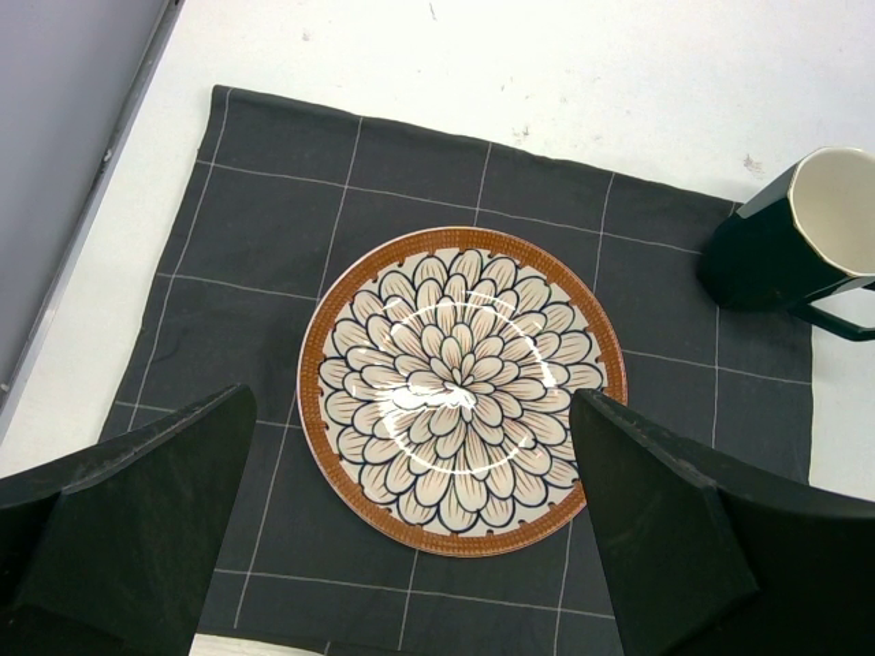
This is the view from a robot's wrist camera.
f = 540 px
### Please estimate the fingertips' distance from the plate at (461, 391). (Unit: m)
0.206

